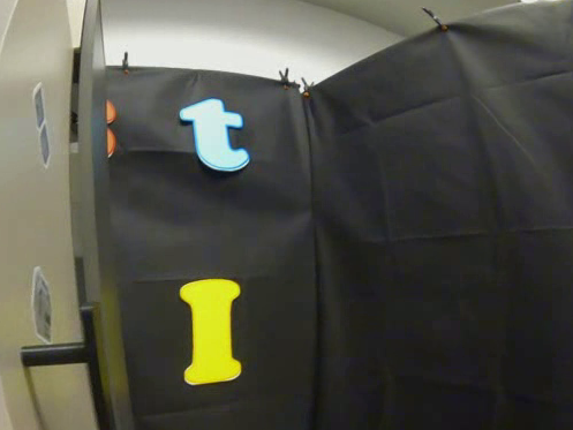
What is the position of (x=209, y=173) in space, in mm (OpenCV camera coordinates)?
(-217, -140, 1061)

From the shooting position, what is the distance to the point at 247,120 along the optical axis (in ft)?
3.899

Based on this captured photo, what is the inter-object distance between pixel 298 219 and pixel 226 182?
9.96 inches

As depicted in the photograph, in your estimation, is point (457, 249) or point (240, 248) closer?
point (457, 249)

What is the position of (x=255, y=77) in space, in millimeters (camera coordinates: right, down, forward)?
(-79, -576, 1285)

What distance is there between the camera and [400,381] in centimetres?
81.4

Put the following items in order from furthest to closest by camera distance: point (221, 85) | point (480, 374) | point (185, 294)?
point (221, 85) → point (185, 294) → point (480, 374)

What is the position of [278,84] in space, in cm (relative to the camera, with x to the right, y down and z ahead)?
(0.0, -55.5, 132.0)

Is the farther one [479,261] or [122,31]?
[122,31]

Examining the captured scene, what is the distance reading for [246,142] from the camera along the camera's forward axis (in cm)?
115.3

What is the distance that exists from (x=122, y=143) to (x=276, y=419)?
1.043 metres

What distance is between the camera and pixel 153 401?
83.0 cm

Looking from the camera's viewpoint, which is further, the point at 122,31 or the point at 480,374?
the point at 122,31

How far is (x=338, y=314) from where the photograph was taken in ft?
3.388

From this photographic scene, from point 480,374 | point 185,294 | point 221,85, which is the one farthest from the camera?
point 221,85

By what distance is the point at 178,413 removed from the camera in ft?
2.796

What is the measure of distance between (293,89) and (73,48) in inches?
41.00

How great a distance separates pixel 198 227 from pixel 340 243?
16.07 inches

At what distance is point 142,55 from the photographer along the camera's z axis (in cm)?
114.7

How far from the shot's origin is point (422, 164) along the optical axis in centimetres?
88.8

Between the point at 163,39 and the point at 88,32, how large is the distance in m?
0.986

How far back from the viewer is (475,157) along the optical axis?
77.3cm

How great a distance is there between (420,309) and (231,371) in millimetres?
560
